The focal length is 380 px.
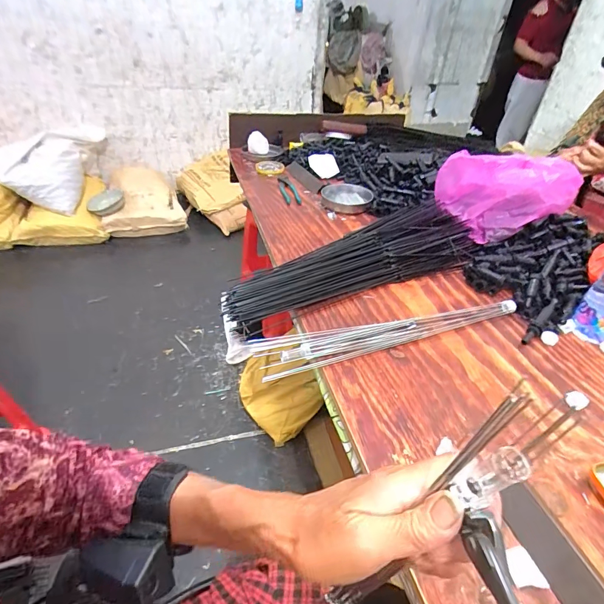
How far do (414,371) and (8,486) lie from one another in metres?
0.464

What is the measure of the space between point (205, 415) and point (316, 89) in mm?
2200

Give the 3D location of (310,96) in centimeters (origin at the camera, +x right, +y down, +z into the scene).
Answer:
(5.9, -138.3, 257.8)

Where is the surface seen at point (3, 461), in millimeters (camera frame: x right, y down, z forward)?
(-192, 103, 247)

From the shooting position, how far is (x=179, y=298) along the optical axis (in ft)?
5.851

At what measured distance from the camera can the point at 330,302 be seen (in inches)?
25.86

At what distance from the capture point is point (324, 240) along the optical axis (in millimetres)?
842

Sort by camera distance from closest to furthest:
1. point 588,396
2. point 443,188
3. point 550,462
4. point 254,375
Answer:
point 550,462 < point 588,396 < point 443,188 < point 254,375

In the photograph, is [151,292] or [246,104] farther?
[246,104]

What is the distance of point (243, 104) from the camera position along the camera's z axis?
8.260 ft

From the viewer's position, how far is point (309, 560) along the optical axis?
22.0 cm

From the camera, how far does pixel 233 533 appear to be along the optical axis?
0.839ft

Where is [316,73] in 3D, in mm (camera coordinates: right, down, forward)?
(91, -1453, 2428)

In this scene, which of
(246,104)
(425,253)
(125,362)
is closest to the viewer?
(425,253)

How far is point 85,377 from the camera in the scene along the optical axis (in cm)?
148.8

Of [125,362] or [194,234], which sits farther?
[194,234]

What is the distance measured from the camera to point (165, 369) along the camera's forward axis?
147.0 centimetres

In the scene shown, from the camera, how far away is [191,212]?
2343 millimetres

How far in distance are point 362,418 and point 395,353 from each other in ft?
0.427

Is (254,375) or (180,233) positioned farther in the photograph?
(180,233)

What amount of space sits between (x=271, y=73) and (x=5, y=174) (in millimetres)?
1530

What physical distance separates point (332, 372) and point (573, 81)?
2.116 metres
